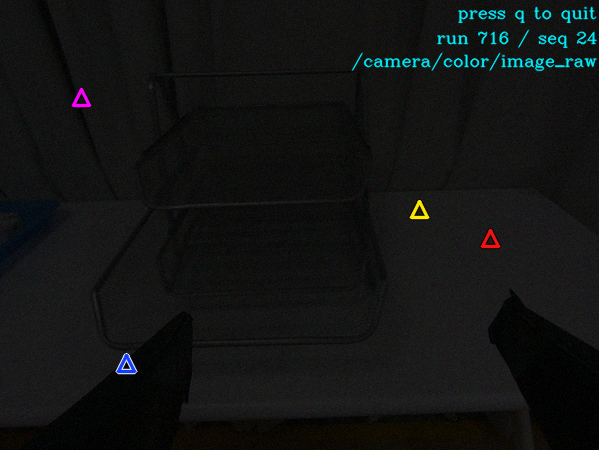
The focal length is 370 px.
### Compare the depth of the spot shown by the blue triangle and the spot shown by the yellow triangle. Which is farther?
the spot shown by the yellow triangle

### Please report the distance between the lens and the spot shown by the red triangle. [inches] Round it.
24 in

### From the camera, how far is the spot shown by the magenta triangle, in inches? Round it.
25 in

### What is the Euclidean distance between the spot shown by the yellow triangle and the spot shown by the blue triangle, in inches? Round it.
27 in

